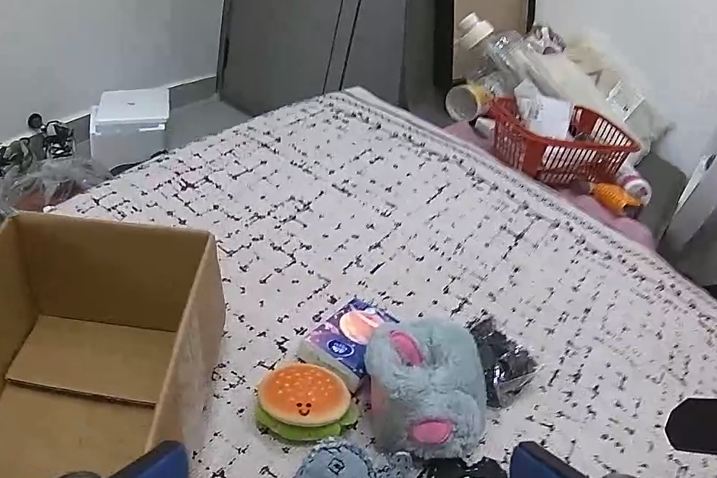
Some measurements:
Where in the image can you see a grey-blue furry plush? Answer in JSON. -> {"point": [424, 389]}
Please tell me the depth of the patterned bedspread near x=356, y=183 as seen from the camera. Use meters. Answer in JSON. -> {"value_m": 0.550}
